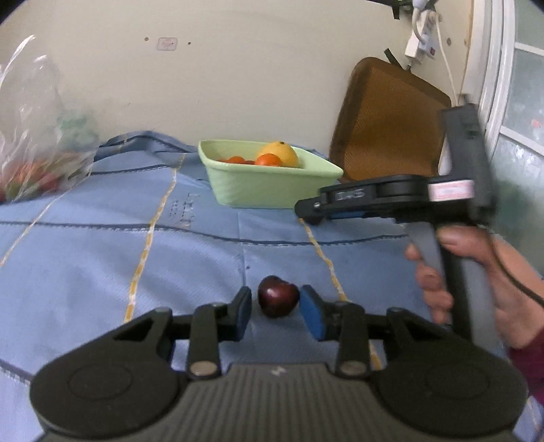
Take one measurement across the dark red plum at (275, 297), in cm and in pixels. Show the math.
Physical size ≈ 2.6 cm
Endpoints: (267, 317), (284, 280)
Size in the image = √((284 - 267)² + (317 - 280)²) = 41 px
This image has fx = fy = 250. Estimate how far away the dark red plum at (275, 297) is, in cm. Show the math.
Depth = focal length × physical size / size in the image = 250 × 2.6 / 41 = 15.9 cm
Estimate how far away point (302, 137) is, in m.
0.475
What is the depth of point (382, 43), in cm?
39.0
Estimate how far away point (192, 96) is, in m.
0.371
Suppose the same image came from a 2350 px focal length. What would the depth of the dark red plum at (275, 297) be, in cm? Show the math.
Depth = focal length × physical size / size in the image = 2350 × 2.6 / 41 = 149.0 cm
